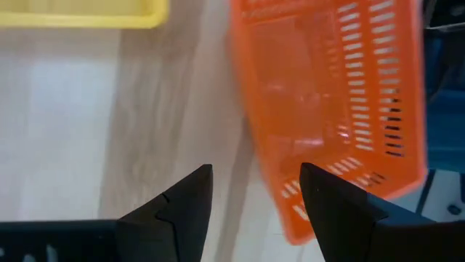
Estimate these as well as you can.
Which way must the yellow basket at pixel (x=105, y=10) move, left or right in the image, to line up with the gripper?
(1) left
(2) right
-> 2
Must the orange basket at pixel (x=328, y=57) go left or right to be in the horizontal centre of the picture?
(1) left
(2) right
-> 1
For moving the orange basket at pixel (x=328, y=57) to the yellow basket at pixel (x=105, y=10), state the direction in the image: up or down.
(1) down
(2) up
-> 2
